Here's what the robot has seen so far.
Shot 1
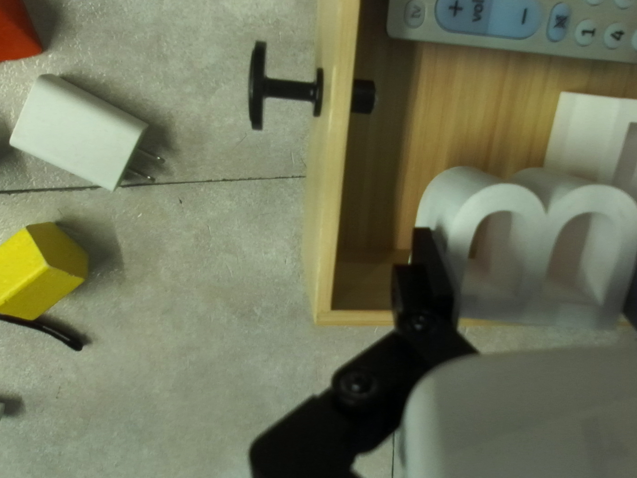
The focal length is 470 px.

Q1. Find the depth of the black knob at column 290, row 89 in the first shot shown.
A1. ~168mm.

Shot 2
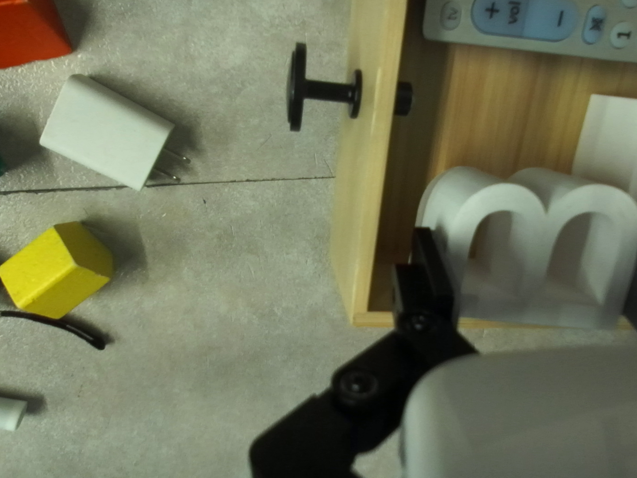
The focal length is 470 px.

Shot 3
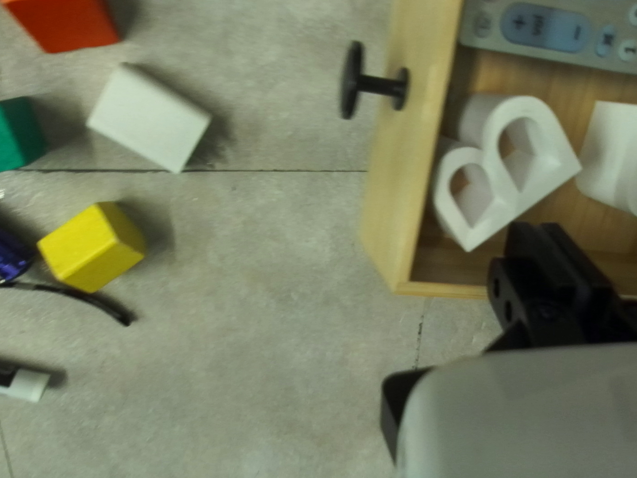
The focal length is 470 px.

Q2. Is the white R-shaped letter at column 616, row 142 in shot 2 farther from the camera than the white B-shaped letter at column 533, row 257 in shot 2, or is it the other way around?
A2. The white R-shaped letter.

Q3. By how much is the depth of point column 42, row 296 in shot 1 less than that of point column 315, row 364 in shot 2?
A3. 81mm.

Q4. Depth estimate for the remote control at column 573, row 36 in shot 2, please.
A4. ~179mm.

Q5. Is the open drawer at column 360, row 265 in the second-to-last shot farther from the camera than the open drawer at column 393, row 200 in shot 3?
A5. No.

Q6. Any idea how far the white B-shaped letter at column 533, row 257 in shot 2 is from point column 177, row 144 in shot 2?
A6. ~207mm.

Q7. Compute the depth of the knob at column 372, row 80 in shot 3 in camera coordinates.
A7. ~188mm.

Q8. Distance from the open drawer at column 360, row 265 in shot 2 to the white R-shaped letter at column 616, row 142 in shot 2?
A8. ~126mm.

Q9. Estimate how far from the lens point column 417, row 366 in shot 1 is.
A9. ~101mm.

